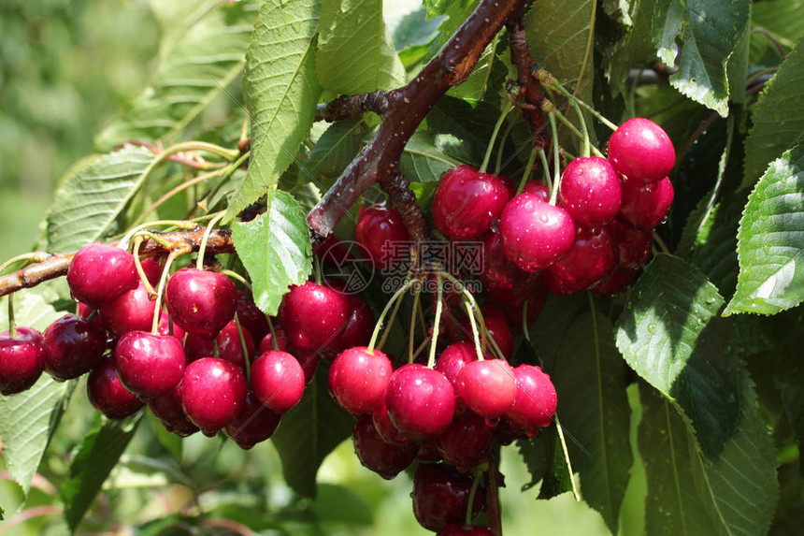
Query: Report the point-to-point distance between the green leaf seen at (x=682, y=346) and the dark red cherry seen at (x=212, y=394). Measure in cm.
Result: 15.6 centimetres
Query: The green leaf seen at (x=682, y=346) is how far from the camera, in cm?
Result: 36.8 centimetres
Query: In this picture, how far from the camera is the cherry seen at (x=535, y=232), in cm?
Result: 34.2 centimetres
Query: Quick one: depth of the dark red cherry seen at (x=212, y=394), in cm?
Result: 34.3 centimetres
Query: What is the depth value of the surface at (x=192, y=304), in cm?
Result: 33.8 centimetres
Query: What is the distance between the camera and the surface at (x=389, y=151), in cm?
Result: 37.2 centimetres
Query: How far do you reckon the surface at (x=192, y=304) is from the cherry seen at (x=535, y=232), in cm?
Result: 10.8 centimetres
Query: How far from the camera would you say the surface at (x=537, y=415) is, in cm?
Result: 34.2 centimetres
